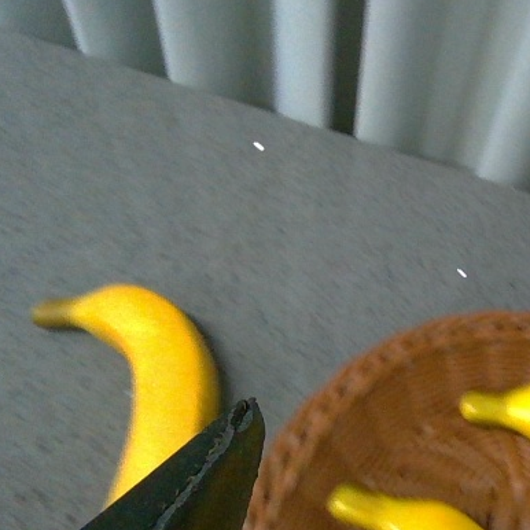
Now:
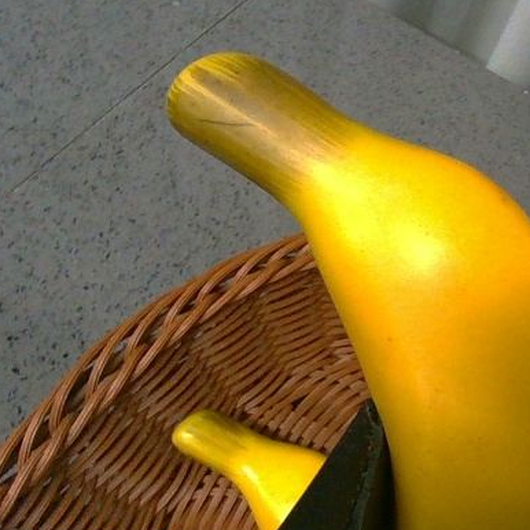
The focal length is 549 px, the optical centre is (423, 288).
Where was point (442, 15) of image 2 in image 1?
[434, 143]
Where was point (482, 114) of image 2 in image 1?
[484, 214]
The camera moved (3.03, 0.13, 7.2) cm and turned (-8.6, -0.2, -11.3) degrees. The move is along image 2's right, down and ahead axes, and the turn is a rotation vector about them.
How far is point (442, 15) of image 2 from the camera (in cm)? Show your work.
In image 1: (434, 143)
Lens distortion: small
Corrected for the turn = (434, 143) rotated by (8.6, 0.2, 11.3) degrees = (475, 57)
Shift in y = 57 - 15 = 42 px
Pixels from centre = 57 - 288 = -231 px
Depth = (focal length × move down - pixels from centre × move ahead) / shift = (549 × 0.13 - (-231) × 7.2) / 42 = (71.37 - (-1663.2)) / 42 = 1734.57 / 42 = 41.3 cm
